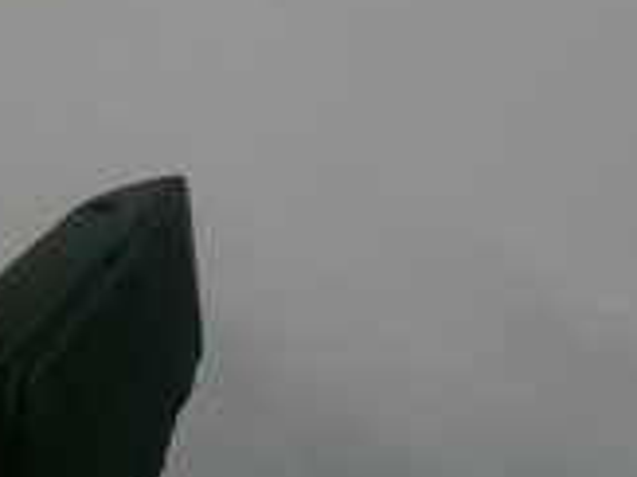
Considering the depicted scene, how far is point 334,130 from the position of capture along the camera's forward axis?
19.0 centimetres

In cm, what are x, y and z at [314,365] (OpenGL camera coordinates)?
(0.0, -2.3, -15.8)

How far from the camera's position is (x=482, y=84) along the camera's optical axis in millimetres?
207

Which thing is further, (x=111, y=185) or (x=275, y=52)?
(x=275, y=52)

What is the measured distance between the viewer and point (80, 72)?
18.7 centimetres

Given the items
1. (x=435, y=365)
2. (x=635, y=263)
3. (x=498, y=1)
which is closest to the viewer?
(x=435, y=365)

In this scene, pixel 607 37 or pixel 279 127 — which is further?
pixel 607 37

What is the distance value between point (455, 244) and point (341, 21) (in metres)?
0.068

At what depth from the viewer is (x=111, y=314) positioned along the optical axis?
8.0 cm

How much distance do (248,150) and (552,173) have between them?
70mm

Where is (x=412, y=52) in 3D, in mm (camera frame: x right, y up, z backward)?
(24, 47, -209)

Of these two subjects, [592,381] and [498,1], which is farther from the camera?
[498,1]

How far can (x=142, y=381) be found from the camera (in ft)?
0.284

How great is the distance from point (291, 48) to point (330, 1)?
0.070ft

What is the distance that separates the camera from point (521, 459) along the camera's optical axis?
0.154 m

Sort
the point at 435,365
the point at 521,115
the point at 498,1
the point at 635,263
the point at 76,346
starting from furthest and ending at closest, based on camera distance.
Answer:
the point at 498,1 > the point at 521,115 > the point at 635,263 > the point at 435,365 > the point at 76,346

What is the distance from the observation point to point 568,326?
0.563 feet

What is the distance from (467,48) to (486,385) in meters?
0.093

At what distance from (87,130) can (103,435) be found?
0.362ft

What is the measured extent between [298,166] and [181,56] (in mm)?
38

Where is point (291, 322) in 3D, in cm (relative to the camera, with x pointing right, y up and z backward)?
(-0.4, -1.5, -16.2)

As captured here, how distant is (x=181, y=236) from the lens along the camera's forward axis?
96 mm

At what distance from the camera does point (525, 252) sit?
0.593 ft
